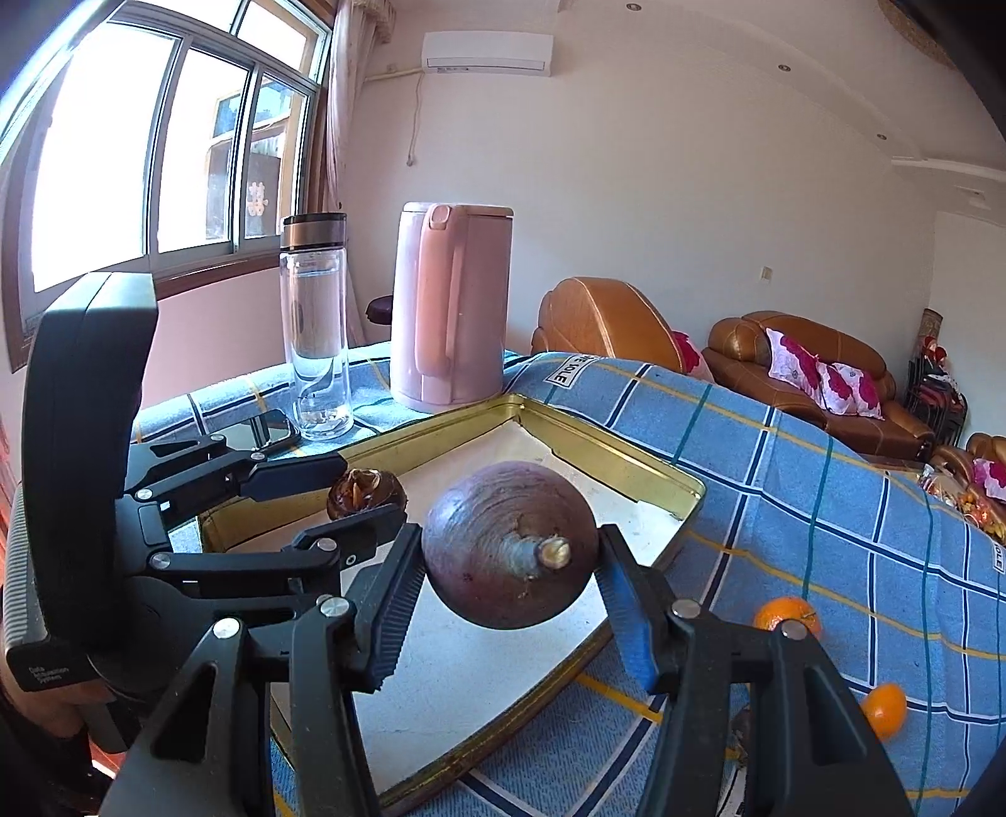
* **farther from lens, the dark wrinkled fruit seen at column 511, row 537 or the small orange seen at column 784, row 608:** small orange
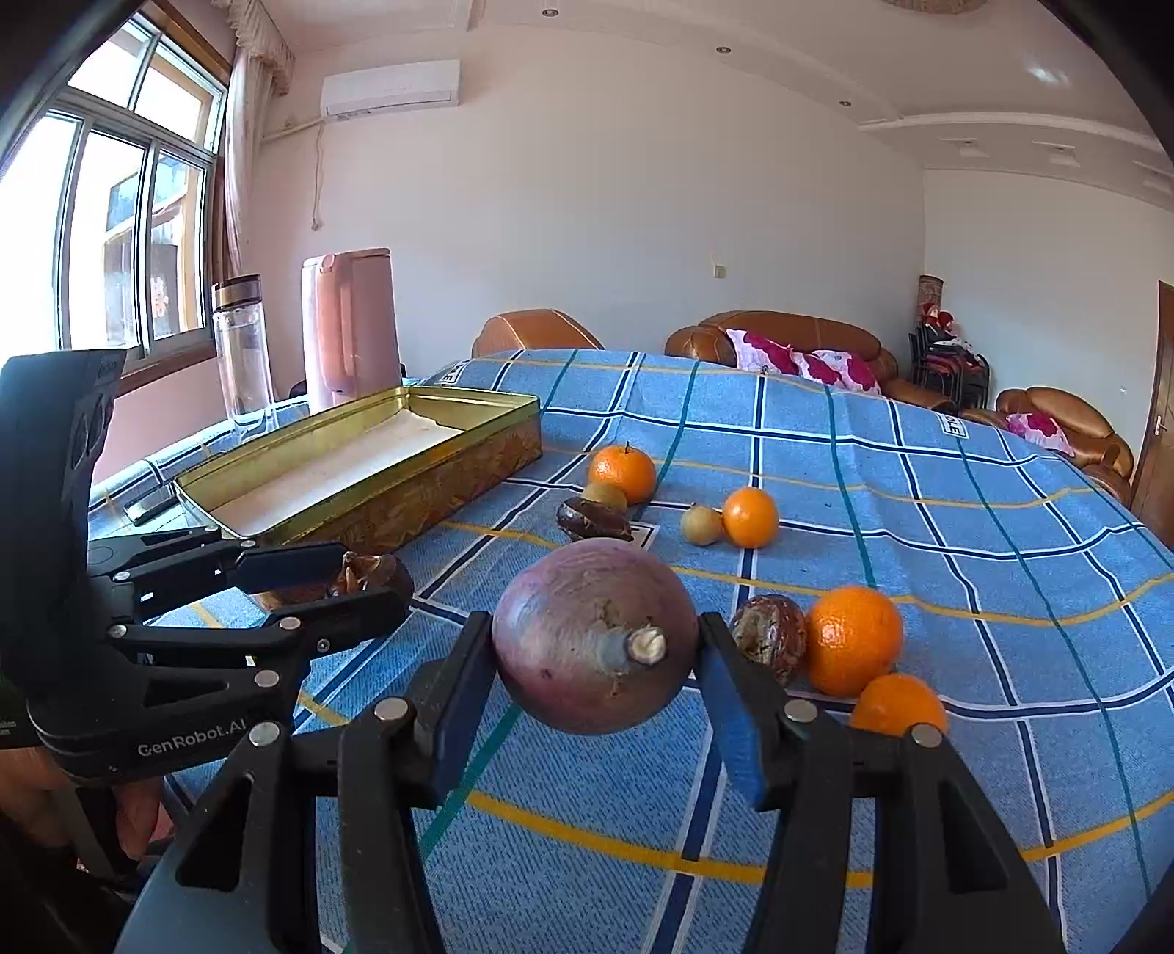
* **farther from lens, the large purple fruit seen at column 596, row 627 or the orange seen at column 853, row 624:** orange
